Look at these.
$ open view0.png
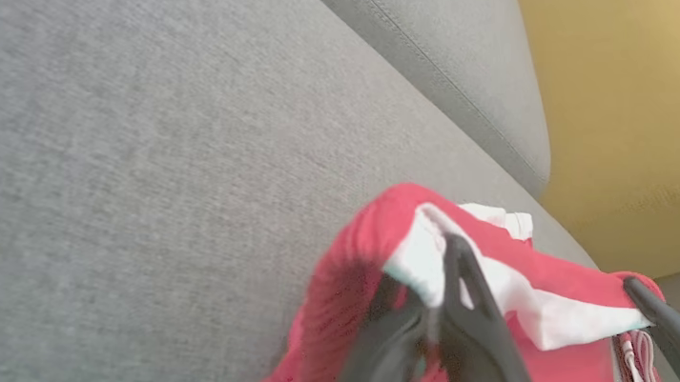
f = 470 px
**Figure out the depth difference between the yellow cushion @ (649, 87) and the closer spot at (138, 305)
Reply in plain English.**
562 millimetres behind.

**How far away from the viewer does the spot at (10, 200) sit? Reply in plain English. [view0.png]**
Somewhere near 118 millimetres.

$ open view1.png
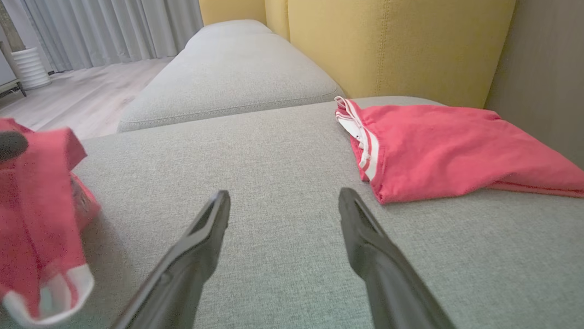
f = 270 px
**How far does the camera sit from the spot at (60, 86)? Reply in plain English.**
2499 millimetres from the camera.

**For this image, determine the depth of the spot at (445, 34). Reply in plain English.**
Around 548 millimetres.

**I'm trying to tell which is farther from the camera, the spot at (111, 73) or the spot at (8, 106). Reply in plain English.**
The spot at (111, 73) is farther.

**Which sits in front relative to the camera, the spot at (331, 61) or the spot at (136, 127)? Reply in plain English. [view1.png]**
It's the spot at (136, 127).

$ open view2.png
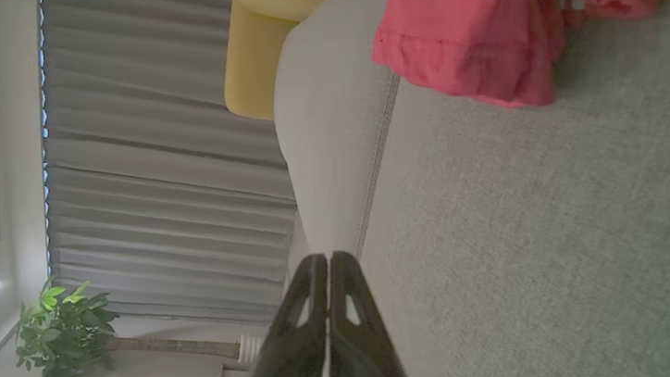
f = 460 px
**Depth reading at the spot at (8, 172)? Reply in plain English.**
That's 3337 millimetres.

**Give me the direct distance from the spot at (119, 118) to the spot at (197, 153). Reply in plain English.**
It's about 634 millimetres.

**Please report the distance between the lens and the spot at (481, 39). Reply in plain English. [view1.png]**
565 millimetres.

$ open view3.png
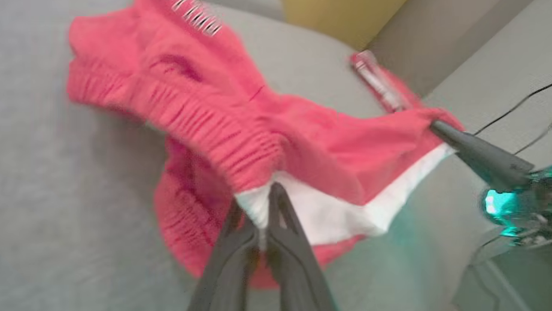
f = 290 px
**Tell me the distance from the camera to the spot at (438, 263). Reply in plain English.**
Roughly 346 millimetres.

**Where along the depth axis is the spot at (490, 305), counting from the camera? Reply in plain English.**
Depth: 853 millimetres.

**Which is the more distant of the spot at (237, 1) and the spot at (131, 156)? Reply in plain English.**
The spot at (237, 1) sits farther back.

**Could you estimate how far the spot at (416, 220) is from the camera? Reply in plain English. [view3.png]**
It's about 370 millimetres away.

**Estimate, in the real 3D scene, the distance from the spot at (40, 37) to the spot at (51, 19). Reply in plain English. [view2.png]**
It's about 172 millimetres.

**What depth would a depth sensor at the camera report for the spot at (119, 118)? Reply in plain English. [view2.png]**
Somewhere near 3548 millimetres.

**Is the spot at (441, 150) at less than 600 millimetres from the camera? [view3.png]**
Yes.

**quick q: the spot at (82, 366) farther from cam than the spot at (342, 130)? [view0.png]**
No.

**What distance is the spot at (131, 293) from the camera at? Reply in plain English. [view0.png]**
About 126 millimetres from the camera.

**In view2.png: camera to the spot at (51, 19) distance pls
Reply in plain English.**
Estimated at 3290 millimetres.

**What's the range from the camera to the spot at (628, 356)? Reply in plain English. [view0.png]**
The depth is 414 millimetres.

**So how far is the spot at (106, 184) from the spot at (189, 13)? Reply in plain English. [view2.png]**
They're about 1485 millimetres apart.

